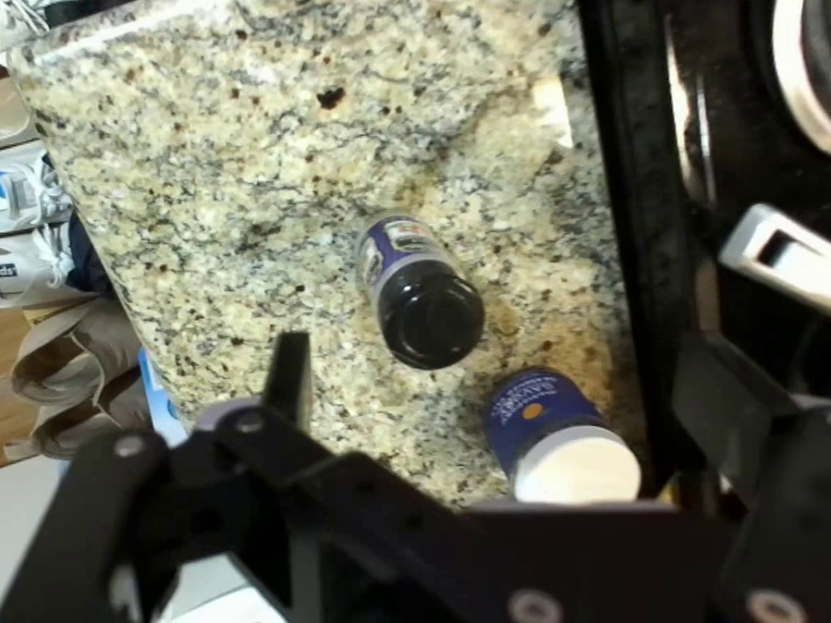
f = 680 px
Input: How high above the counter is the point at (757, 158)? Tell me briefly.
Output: Its height is 2.1 inches.
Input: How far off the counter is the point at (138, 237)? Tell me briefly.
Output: Its height is 0.0 inches.
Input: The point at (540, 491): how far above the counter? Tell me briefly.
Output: It's 3.2 inches up.
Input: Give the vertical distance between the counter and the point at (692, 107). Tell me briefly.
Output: It's 2.2 inches up.
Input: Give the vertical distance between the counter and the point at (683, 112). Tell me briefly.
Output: It's 2.2 inches up.
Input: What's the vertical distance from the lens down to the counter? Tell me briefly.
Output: The camera is at 14.4 inches.
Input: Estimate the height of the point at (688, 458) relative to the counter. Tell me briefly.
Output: Its height is 1.4 inches.
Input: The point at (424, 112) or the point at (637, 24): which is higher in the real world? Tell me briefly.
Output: It's the point at (637, 24).
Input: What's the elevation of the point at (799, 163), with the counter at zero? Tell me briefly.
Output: It's 2.1 inches up.
